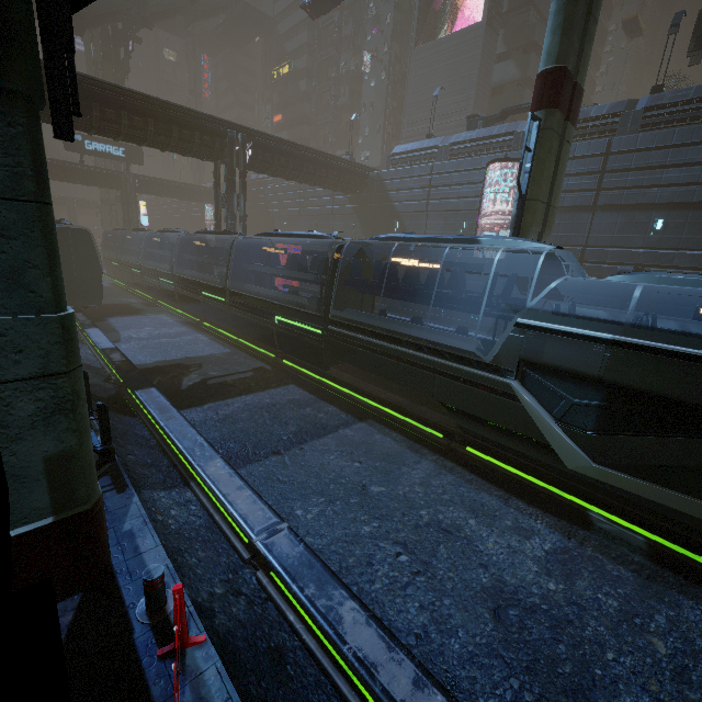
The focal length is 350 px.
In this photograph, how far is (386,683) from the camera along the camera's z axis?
417cm

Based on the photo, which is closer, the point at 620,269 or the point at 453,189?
the point at 620,269

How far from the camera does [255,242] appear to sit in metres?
18.8

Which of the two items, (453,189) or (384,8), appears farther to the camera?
(384,8)

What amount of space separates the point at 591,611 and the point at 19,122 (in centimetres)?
1016

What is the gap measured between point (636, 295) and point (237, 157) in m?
27.1

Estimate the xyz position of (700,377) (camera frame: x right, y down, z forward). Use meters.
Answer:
(5.92, 0.46, 5.95)

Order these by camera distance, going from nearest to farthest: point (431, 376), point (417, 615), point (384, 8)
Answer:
point (417, 615)
point (431, 376)
point (384, 8)

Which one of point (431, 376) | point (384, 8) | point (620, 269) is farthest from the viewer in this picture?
point (384, 8)

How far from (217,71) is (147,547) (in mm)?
95411

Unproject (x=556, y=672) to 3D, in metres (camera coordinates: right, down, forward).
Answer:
(2.98, 4.66, 5.08)

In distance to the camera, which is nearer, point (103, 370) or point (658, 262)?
point (103, 370)

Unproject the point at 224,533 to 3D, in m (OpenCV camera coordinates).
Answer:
(-2.50, 3.60, 6.92)

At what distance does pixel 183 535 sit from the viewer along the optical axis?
650 cm

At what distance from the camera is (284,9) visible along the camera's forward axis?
5316 cm

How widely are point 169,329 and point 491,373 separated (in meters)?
20.7

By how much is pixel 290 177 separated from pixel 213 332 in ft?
49.4

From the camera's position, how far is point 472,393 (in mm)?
9094

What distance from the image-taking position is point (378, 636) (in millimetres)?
4676

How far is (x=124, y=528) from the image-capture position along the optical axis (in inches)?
222

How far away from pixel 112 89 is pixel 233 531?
24143 mm

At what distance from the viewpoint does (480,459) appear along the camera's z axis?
1009 centimetres

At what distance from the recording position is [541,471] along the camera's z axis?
8.89 meters
